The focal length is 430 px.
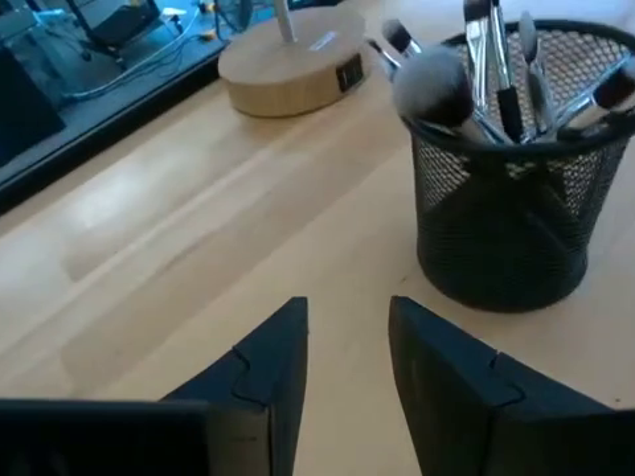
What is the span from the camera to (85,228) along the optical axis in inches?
13.19

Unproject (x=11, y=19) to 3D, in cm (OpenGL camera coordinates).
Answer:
(-196.4, 140.5, -263.4)

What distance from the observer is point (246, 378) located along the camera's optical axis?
0.212 ft

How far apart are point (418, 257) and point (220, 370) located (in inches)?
7.42

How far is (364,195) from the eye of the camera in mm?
288

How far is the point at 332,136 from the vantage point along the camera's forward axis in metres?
0.341

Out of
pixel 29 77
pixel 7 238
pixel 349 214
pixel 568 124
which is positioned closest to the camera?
pixel 568 124

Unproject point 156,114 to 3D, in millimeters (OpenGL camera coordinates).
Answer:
(-165, 127, -431)

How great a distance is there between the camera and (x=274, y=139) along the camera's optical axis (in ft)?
1.169

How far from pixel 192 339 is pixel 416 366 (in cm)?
18.5

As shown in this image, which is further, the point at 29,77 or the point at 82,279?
the point at 29,77

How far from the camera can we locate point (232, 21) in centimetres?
273.1

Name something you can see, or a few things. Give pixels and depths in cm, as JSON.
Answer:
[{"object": "cup", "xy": [507, 225], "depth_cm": 17.7}]

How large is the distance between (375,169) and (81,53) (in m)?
3.940

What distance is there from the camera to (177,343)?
0.241 meters

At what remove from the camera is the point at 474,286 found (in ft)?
0.681

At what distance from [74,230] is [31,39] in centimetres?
343.3

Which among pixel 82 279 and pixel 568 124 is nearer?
pixel 568 124
